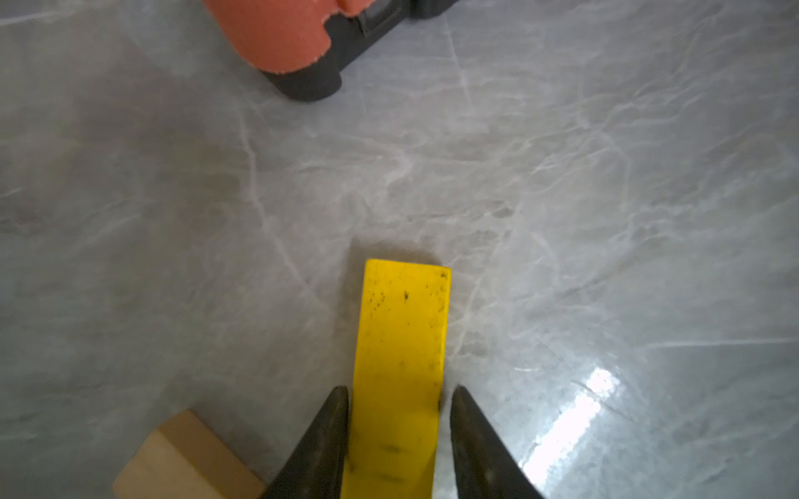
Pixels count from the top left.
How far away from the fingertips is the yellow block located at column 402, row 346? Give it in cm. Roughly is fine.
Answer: 2
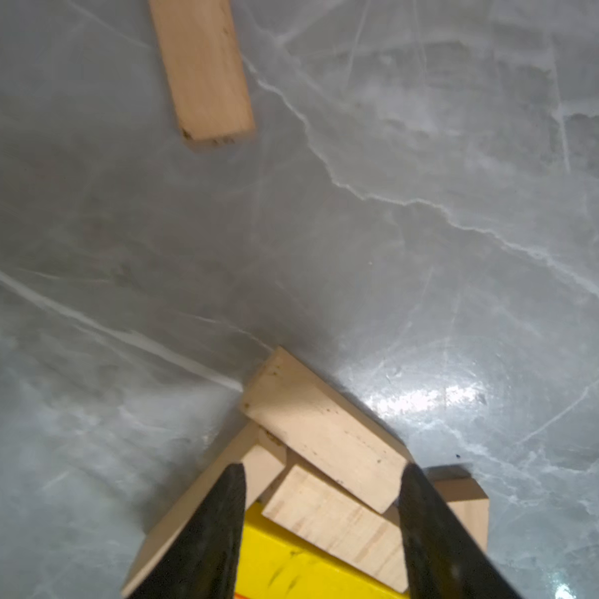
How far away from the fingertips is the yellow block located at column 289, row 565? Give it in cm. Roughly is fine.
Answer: 8
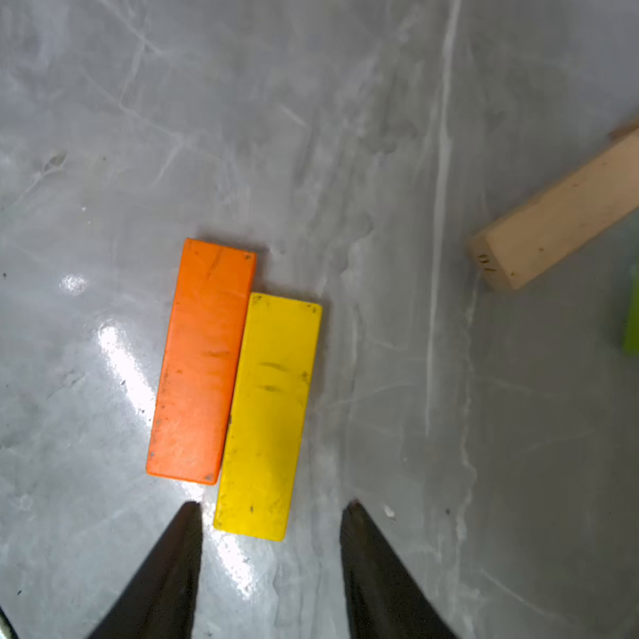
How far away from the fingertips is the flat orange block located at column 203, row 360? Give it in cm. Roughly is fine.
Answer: 6
